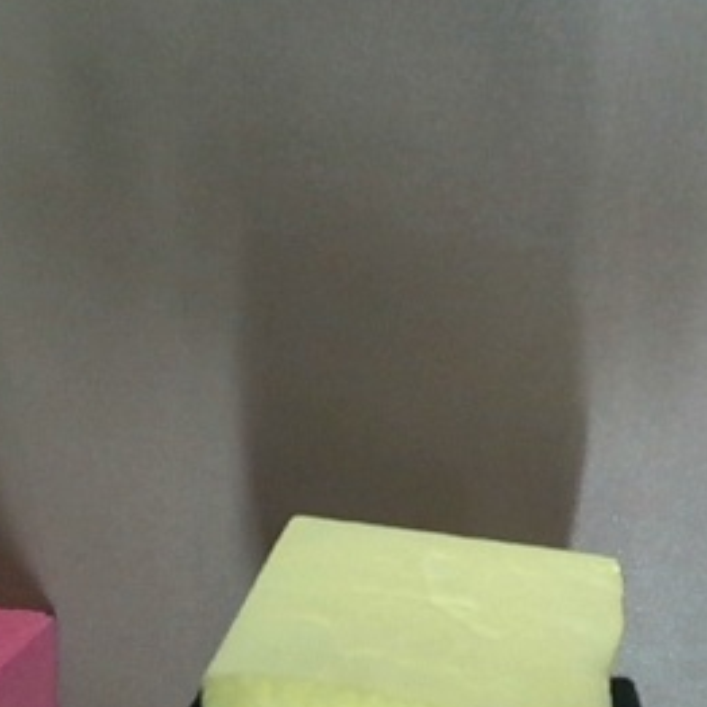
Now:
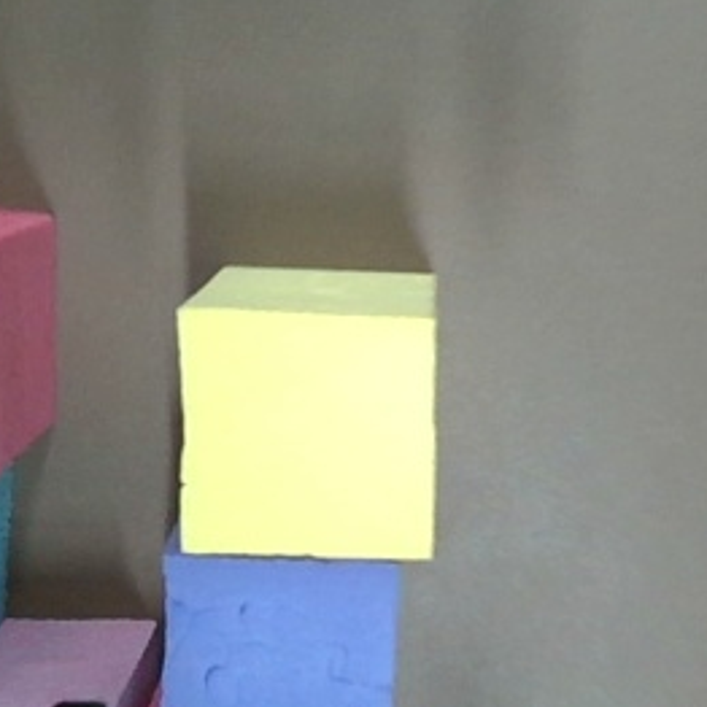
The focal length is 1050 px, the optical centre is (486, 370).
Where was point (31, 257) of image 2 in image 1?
[20, 702]
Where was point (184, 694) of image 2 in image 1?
out of view
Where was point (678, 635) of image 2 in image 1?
out of view
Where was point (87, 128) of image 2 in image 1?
[96, 522]
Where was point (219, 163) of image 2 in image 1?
[257, 563]
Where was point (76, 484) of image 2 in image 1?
out of view
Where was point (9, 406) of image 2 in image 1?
out of view
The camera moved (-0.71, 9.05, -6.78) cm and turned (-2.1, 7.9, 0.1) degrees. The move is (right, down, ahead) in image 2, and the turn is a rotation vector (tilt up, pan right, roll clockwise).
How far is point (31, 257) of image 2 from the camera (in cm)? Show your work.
In image 1: (20, 702)
Lens distortion: small
Corrected for the turn = (20, 702) rotated by (2.1, -7.9, -0.1) degrees = (-159, 684)
Disparity in y = 684 - 257 = 427 px
Pixels from centre = 684 - 370 = 314 px
Depth = (focal length · move down - pixels from centre · move ahead) / disparity = (1050 · 9.05 - 314 · (-6.78)) / 427 = (9502.5 - (-2128.92)) / 427 = 11631.42 / 427 = 27.2 cm
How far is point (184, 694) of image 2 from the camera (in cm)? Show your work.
In image 1: out of view, so can't triangulate
Depth ≈ 26.5 cm
